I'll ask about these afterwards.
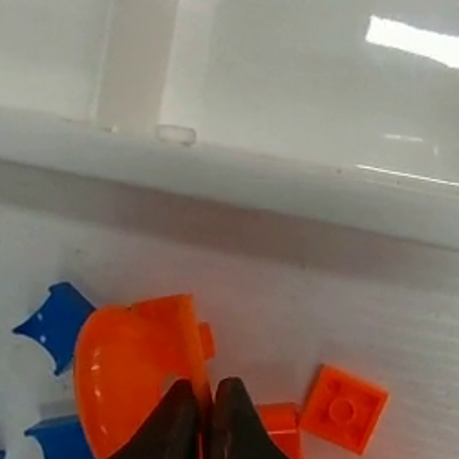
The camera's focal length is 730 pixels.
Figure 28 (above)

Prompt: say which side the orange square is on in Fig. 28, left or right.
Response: right

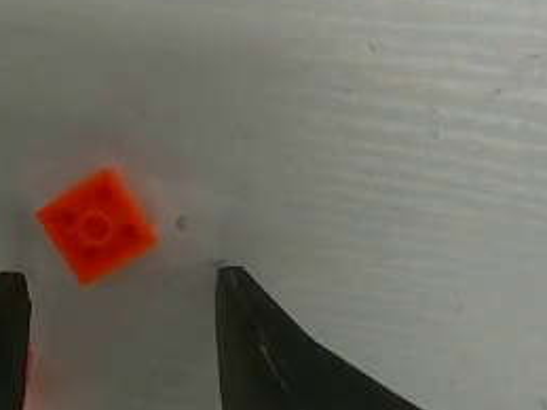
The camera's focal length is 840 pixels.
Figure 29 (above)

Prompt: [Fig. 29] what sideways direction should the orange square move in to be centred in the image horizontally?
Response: right

